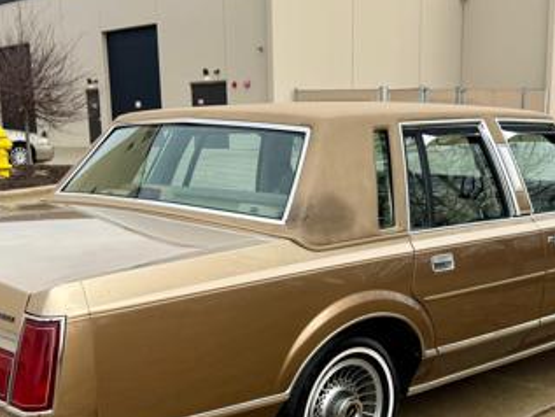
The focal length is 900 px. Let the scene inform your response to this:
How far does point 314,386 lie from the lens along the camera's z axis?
356cm

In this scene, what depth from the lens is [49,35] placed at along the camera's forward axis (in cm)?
3769

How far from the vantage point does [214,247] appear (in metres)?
3.33

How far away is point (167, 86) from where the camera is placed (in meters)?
32.9

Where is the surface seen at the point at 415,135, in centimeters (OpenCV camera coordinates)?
(64, -33, 422)

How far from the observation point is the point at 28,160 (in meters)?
20.9

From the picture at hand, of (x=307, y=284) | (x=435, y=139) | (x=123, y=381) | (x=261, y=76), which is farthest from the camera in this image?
(x=261, y=76)

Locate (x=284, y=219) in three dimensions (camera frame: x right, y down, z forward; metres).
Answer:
(0.03, 0.05, 3.62)

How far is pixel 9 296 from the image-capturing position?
2.86 meters

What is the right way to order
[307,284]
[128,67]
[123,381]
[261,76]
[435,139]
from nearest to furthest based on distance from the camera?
[123,381] < [307,284] < [435,139] < [261,76] < [128,67]

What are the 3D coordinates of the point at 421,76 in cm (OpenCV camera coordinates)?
(515, -470, 3275)

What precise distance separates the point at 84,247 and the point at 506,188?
89.0 inches

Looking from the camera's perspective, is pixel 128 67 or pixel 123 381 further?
pixel 128 67

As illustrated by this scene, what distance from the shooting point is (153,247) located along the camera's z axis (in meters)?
3.32

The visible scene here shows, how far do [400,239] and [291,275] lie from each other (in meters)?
0.71

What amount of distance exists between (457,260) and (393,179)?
1.62 feet

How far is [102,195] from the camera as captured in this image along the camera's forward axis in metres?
4.49

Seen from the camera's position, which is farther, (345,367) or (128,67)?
(128,67)

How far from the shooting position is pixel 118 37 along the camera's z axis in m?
35.4

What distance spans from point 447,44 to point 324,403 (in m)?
31.7

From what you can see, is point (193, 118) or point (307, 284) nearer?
point (307, 284)

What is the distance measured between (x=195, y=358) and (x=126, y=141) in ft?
6.37

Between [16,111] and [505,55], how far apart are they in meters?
17.5
